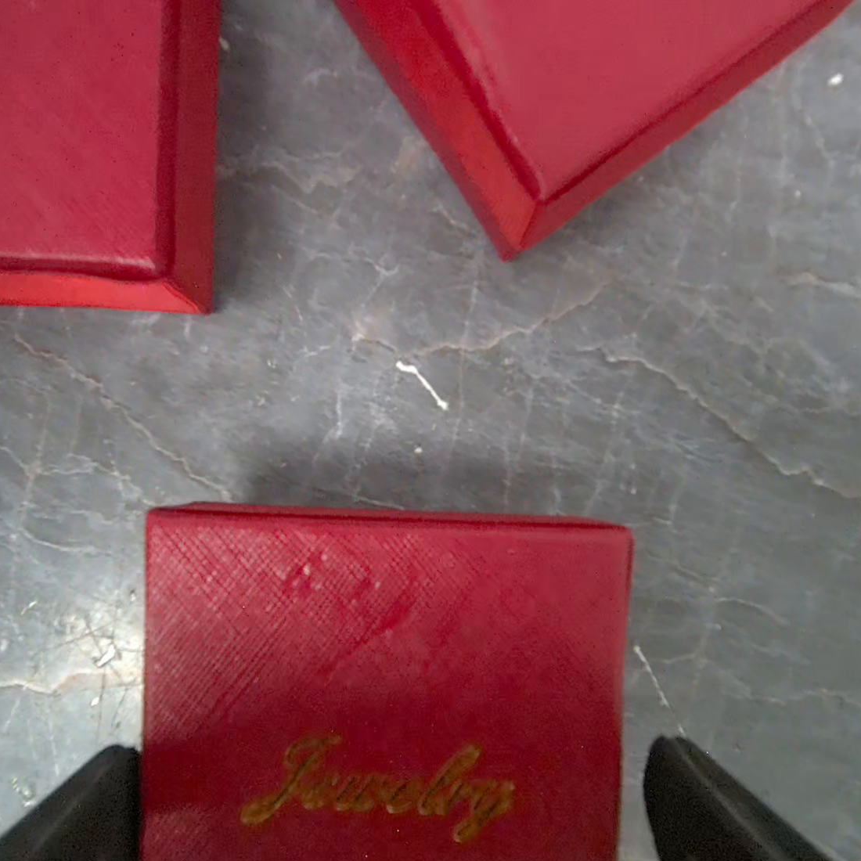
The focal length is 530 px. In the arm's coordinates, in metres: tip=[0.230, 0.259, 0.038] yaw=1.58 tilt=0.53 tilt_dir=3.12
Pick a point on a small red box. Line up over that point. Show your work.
Small red box: at (384, 617)
Going straight down, the gripper lands at: (400, 767)
Offset right in the picture ~ -0.003 m
Offset up in the picture ~ 0.027 m
Picture right, in the arm's axes = (cos(yaw), sin(yaw)) = (cos(1.58), sin(1.58)) = (-0.009, 1.000)
Picture up, in the arm's axes = (-sin(yaw), cos(yaw)) = (-1.000, -0.009)
Move = offset right * picture right + offset up * picture up = -0.003 * (-0.009, 1.000) + 0.027 * (-1.000, -0.009) = (-0.027, -0.003) m
Target = tip + move = (0.230, 0.259) + (-0.027, -0.003) = (0.203, 0.256) m
Distance to move = sqrt((-0.027)**2 + (-0.003)**2) = 0.027 m
Lined up to begin with (within 0.02 m)? 0.027 >= 0.02, so no
